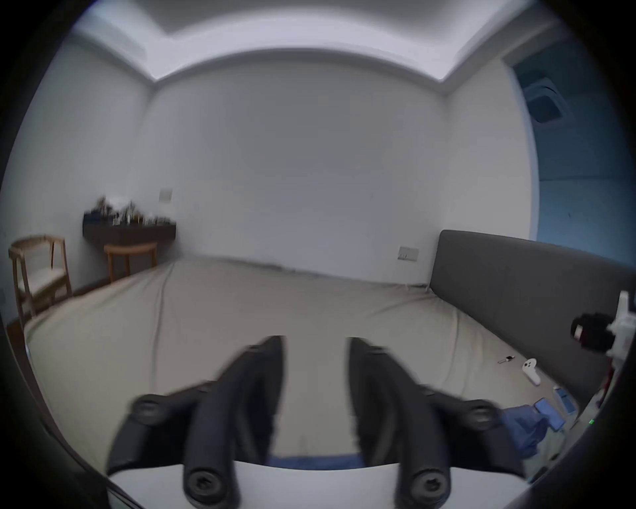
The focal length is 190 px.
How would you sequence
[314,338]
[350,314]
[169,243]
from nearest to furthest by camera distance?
[314,338] → [350,314] → [169,243]

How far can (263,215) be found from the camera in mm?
1365

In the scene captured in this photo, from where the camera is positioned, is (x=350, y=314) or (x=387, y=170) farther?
(x=387, y=170)

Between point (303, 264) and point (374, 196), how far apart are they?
750mm

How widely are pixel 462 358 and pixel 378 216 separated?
1.10 metres

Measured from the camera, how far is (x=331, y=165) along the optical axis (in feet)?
4.26

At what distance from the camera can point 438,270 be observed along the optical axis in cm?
129.6

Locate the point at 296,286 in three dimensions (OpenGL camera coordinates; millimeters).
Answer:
(-130, -185, -1104)

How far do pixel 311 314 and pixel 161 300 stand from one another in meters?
0.67

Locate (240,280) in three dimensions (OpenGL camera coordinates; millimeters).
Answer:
(-464, -147, -1058)

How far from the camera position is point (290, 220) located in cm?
137.1

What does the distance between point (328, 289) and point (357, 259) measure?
0.41 m

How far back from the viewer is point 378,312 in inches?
35.02

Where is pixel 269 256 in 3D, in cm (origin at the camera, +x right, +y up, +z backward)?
(-37.1, -0.6, -141.6)

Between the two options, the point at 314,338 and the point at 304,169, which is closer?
the point at 314,338

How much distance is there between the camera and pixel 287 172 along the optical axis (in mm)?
1309

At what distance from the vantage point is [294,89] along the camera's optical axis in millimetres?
1175

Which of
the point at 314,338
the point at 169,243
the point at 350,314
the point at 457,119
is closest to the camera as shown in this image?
the point at 314,338

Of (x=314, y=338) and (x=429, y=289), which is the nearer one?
(x=314, y=338)

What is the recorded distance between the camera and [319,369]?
1.552ft

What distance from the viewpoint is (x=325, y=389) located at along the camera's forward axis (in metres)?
0.40

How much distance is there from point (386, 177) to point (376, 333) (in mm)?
1135

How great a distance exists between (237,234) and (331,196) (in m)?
0.78
